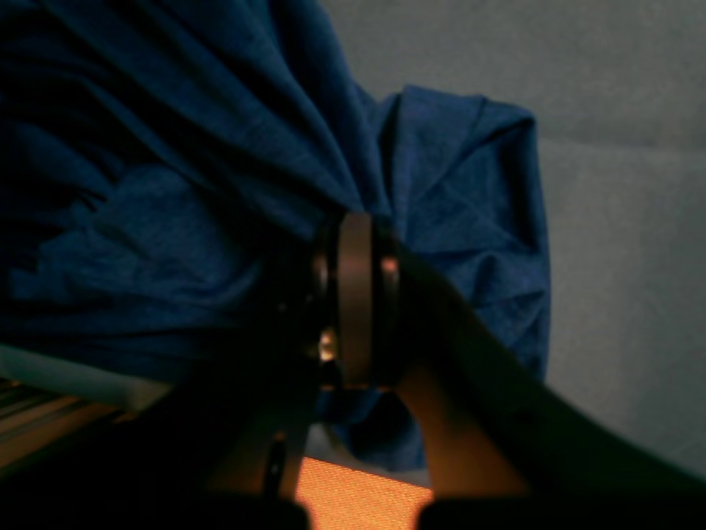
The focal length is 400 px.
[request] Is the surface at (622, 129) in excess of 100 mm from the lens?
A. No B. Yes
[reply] B.
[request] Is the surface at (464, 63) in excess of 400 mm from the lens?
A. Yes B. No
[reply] B.
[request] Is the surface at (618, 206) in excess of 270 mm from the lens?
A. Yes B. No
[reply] B.
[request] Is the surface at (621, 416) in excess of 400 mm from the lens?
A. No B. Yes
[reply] A.
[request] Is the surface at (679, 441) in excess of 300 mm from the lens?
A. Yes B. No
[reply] B.
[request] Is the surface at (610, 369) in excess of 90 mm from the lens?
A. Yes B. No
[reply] A.
